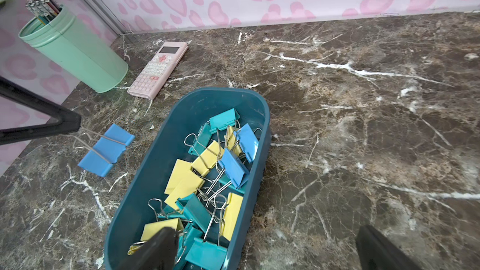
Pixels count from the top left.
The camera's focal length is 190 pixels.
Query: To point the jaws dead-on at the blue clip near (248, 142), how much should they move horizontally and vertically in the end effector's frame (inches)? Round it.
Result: Left: 1 inch, then down: 2 inches
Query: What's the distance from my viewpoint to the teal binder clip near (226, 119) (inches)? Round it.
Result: 12 inches
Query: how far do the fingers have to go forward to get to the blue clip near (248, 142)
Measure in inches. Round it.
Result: 7 inches
